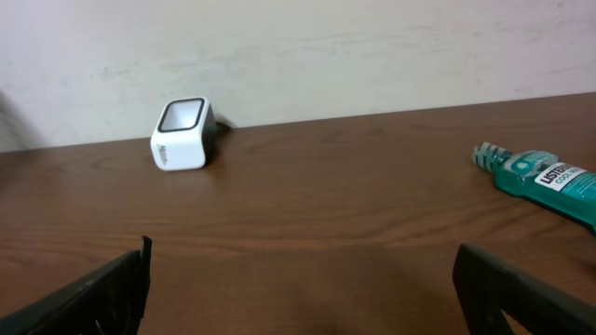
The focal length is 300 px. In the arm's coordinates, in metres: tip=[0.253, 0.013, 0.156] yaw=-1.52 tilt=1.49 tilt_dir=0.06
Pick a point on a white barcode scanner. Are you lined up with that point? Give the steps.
White barcode scanner: pixel (182, 139)
Where the gripper would land if lowered vertically: below the image
Offset right in the image ≈ -0.194 m
Offset up in the image ≈ 0.367 m
Image right, in the arm's axes = (cos(yaw), sin(yaw)) = (cos(-1.52), sin(-1.52)) = (0.051, -0.999)
Image up, in the arm's axes = (-sin(yaw), cos(yaw)) = (0.999, 0.051)
Move = offset right · image right + offset up · image up = -0.194 · (0.051, -0.999) + 0.367 · (0.999, 0.051) = (0.357, 0.213) m
Goal = tip + move = (0.253, 0.013) + (0.357, 0.213) = (0.610, 0.226) m
Length of the move = √(0.357² + 0.213²) = 0.416 m
Lined up (within 0.02 m)? 0.416 ≥ 0.02, so no
